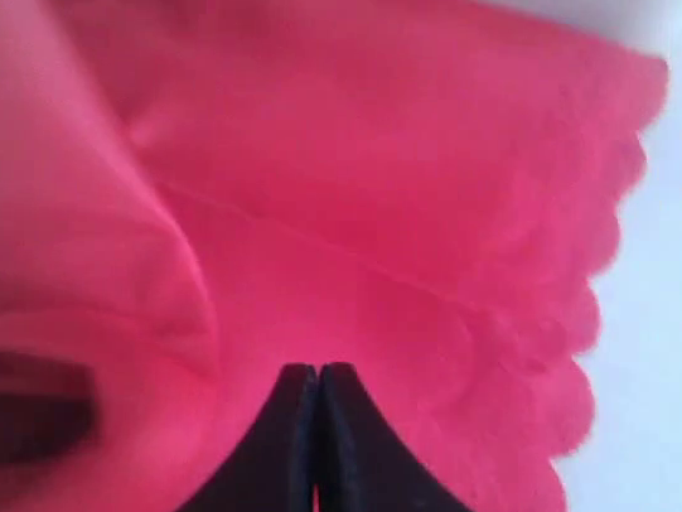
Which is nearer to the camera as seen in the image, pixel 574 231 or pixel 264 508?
pixel 264 508

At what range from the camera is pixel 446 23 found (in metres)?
0.281

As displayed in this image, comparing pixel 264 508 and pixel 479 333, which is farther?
pixel 479 333

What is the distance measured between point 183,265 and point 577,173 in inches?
6.51

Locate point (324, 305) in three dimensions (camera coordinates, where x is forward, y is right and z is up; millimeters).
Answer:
(243, -6, -19)

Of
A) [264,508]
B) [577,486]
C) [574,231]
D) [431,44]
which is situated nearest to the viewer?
[264,508]

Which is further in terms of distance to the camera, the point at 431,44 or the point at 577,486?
the point at 431,44

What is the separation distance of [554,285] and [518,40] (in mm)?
112

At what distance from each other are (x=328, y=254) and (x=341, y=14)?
11.6 cm

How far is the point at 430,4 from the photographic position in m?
0.285

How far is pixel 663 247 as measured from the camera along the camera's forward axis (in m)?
0.245

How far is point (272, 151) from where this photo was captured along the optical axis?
0.265 metres

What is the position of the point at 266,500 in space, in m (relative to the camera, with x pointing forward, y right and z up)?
(0.073, -0.009, -0.028)

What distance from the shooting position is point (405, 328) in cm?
23.9

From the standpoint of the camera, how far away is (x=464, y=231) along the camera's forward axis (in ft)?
0.822

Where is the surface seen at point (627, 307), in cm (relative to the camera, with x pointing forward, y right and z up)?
(23.8, 10.6, -1.9)

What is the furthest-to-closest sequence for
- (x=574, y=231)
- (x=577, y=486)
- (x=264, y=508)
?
(x=574, y=231)
(x=577, y=486)
(x=264, y=508)

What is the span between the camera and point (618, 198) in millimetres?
253

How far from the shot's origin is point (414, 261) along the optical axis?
24.7 centimetres

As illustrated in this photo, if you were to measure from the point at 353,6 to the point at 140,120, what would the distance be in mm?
111

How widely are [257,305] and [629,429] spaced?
5.54 inches

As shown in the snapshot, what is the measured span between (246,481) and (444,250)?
181mm

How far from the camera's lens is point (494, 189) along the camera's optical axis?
256 mm
